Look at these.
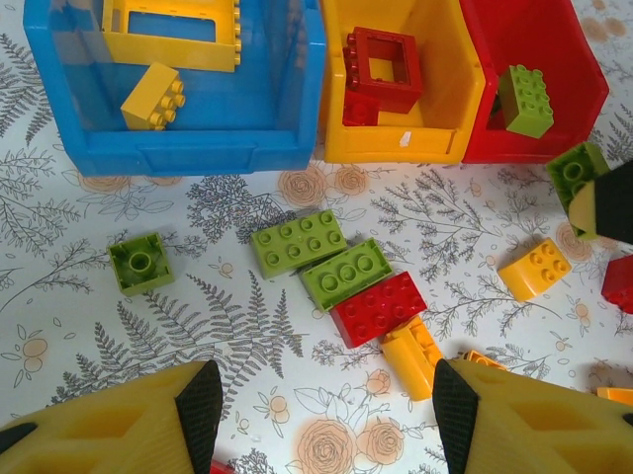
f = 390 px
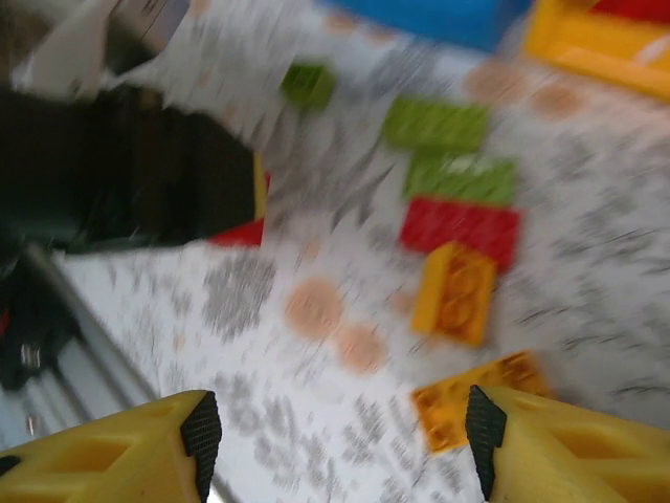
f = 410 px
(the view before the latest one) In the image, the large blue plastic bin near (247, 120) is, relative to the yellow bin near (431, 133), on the left.
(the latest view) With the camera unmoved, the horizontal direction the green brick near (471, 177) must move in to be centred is left.
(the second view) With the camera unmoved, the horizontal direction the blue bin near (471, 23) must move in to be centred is left.
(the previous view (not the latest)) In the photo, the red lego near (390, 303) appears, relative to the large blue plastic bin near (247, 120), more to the right.
